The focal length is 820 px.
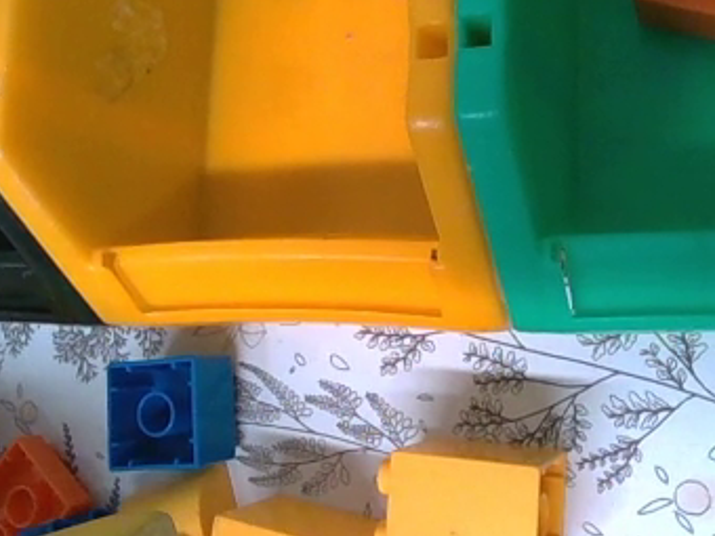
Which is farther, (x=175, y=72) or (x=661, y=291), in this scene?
(x=175, y=72)

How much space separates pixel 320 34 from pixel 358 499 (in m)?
0.142

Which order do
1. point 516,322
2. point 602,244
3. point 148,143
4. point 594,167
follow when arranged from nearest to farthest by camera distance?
1. point 602,244
2. point 516,322
3. point 594,167
4. point 148,143

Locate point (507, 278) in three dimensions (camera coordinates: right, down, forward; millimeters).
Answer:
(34, 2, 182)

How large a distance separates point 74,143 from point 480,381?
126 mm

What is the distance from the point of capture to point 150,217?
0.818 feet

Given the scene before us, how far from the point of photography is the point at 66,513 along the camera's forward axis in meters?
0.272

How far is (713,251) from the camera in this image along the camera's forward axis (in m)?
0.164

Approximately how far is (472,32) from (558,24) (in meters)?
0.051

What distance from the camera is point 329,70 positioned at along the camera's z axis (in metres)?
0.257

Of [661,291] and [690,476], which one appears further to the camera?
[690,476]

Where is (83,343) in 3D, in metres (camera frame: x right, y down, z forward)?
(-0.091, 0.025, 0.294)

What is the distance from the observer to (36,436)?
29.9cm

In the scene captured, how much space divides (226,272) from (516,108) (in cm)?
9.5

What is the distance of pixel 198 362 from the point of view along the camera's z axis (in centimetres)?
24.8

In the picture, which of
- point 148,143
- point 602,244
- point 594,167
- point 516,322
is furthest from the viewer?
point 148,143

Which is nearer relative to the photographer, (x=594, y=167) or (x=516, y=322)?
(x=516, y=322)

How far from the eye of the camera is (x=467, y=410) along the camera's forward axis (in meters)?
0.232

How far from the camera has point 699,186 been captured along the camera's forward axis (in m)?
0.204

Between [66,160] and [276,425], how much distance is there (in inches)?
3.85

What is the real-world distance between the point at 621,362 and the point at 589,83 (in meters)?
0.077

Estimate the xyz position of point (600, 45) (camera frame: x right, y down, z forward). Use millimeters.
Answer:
(67, -62, 218)

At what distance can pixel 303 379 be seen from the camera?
10.08 inches
